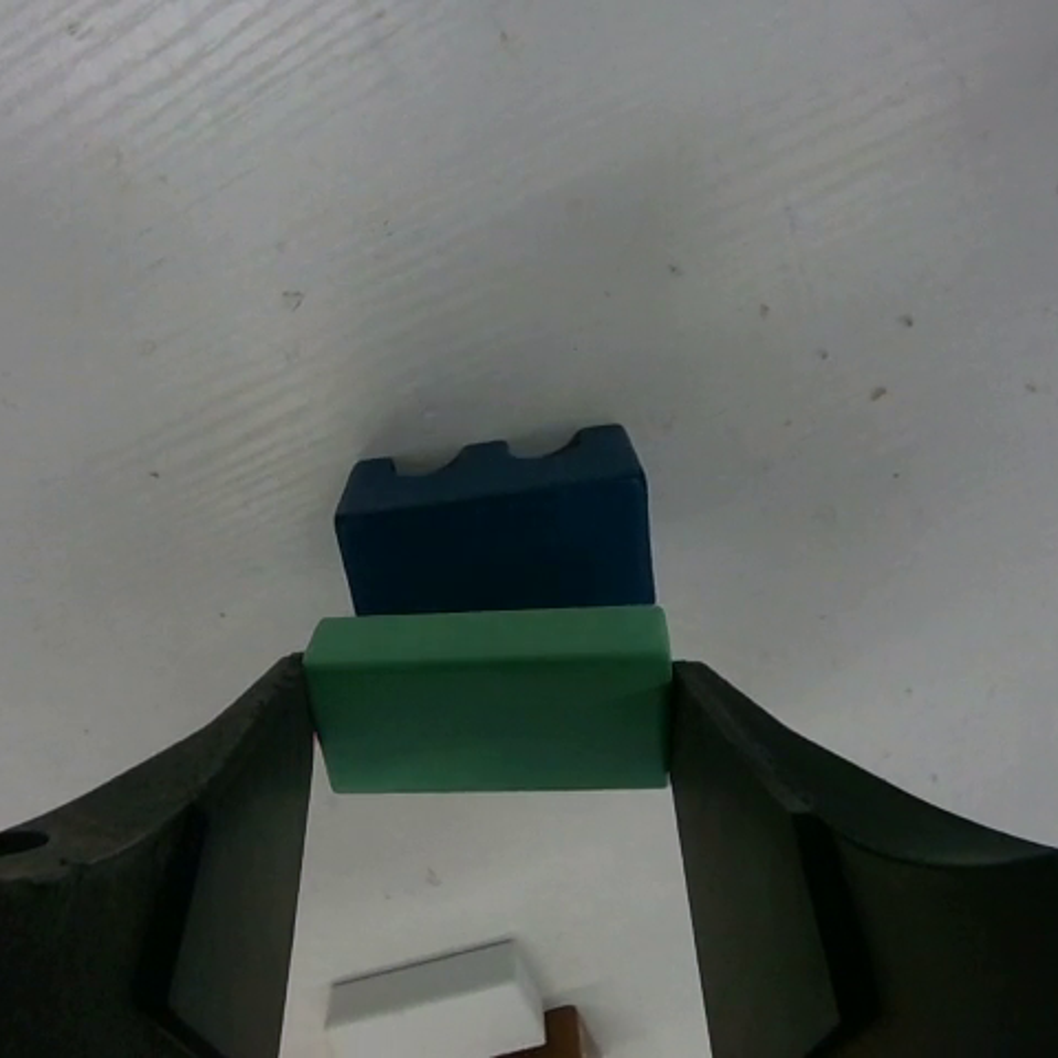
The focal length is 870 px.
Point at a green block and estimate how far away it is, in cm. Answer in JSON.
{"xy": [505, 699], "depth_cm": 13.0}
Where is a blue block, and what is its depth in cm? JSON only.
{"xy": [501, 530], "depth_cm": 16.0}
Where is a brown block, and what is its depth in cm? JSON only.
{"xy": [560, 1026], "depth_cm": 26.9}
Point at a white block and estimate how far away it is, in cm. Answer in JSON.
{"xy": [472, 1003], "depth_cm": 26.0}
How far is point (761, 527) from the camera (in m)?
0.20
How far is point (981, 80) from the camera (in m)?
0.16
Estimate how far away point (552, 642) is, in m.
0.13
